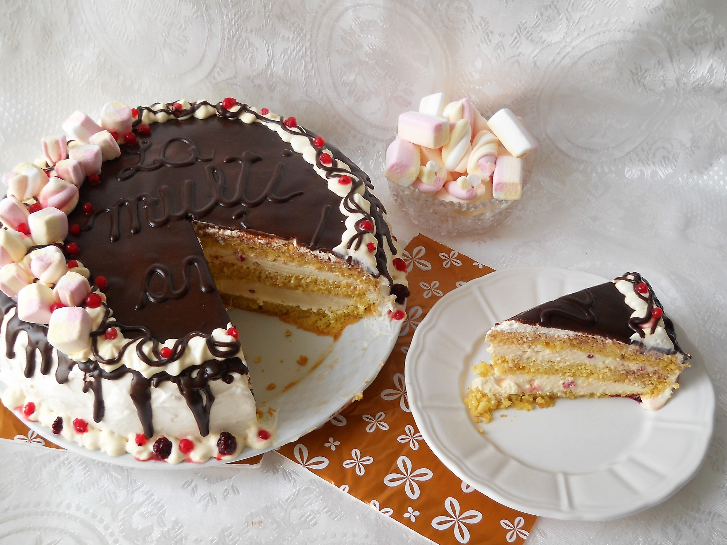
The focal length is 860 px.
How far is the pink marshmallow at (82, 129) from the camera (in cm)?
60.7
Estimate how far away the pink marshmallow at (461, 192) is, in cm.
68.6
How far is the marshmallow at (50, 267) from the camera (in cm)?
51.5
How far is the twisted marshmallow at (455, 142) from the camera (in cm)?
63.8
